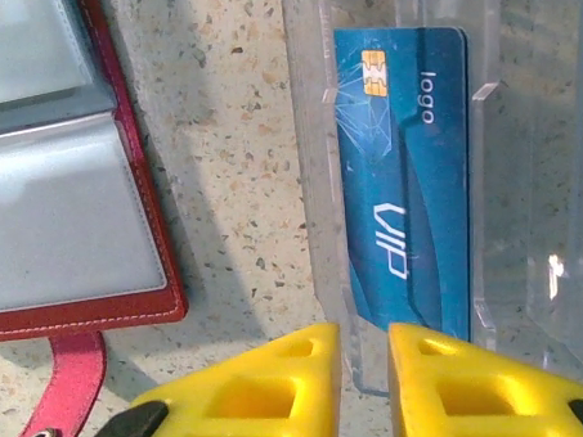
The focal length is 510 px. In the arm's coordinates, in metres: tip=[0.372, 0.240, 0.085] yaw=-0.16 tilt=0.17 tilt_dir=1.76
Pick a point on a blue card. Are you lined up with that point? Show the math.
Blue card: pixel (407, 170)
Going straight down, the gripper lands at: (372, 246)
Gap right in the picture ≈ 0.009 m
Gap up in the picture ≈ 0.023 m
Picture right, in the arm's axes = (cos(yaw), sin(yaw)) = (cos(-0.16), sin(-0.16)) = (0.987, -0.159)
Picture up, in the arm's axes = (-sin(yaw), cos(yaw)) = (0.159, 0.987)
Move = gap right · picture right + gap up · picture up = 0.009 · (0.987, -0.159) + 0.023 · (0.159, 0.987) = (0.013, 0.021) m
Goal = tip + move = (0.372, 0.240) + (0.013, 0.021) = (0.385, 0.261) m
Distance to move = √(0.013² + 0.021²) = 0.025 m
Lined up (within 0.02 m)? 0.025 ≥ 0.02, so no
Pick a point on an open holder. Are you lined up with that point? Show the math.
Open holder: pixel (21, 104)
Going straight down, the gripper lands at: (372, 246)
Gap right in the picture ≈ -0.108 m
Gap up in the picture ≈ 0.034 m
Picture right, in the arm's axes = (cos(yaw), sin(yaw)) = (cos(-0.16), sin(-0.16)) = (0.987, -0.159)
Picture up, in the arm's axes = (-sin(yaw), cos(yaw)) = (0.159, 0.987)
Move = gap right · picture right + gap up · picture up = -0.108 · (0.987, -0.159) + 0.034 · (0.159, 0.987) = (-0.101, 0.051) m
Goal = tip + move = (0.372, 0.240) + (-0.101, 0.051) = (0.271, 0.291) m
Distance to move = √((-0.101)² + 0.051²) = 0.113 m
Lined up (within 0.02 m)? 0.113 ≥ 0.02, so no
